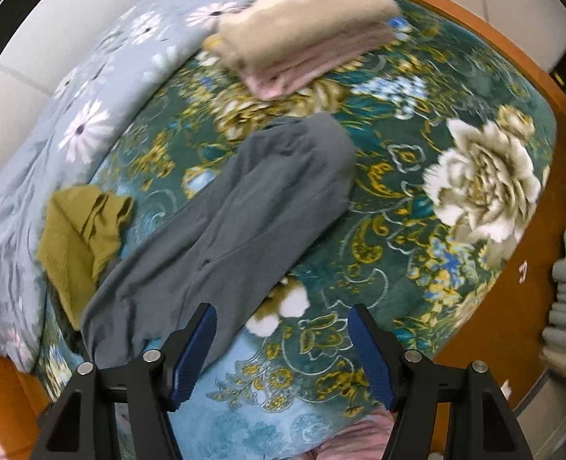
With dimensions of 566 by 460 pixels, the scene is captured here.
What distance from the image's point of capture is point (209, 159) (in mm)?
398

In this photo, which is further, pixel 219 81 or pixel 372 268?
pixel 219 81

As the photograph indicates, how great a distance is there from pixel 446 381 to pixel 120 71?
79.2cm

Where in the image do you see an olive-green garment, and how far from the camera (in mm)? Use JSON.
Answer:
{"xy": [79, 232], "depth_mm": 394}

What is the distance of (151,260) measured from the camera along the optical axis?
38.9cm

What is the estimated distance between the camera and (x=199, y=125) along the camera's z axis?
1.367 feet

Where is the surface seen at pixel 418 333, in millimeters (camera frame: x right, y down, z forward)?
(187, 140, 277)

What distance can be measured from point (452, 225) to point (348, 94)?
0.862 ft

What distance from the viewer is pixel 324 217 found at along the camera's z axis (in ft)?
0.984

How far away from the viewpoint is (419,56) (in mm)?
325

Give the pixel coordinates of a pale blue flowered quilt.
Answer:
(75,120)

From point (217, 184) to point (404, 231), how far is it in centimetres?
28.0

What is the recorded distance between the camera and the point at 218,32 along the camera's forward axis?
33.6cm

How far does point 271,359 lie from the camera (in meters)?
0.324

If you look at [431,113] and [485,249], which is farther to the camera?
[431,113]

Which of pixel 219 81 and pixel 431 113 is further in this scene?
pixel 219 81

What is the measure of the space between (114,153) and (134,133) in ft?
0.256

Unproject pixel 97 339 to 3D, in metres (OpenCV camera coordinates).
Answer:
(-0.367, 0.213, 0.342)

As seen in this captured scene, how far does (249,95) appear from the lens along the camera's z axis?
399 mm

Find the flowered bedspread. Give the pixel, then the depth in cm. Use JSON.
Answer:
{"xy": [415, 240], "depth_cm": 29.7}
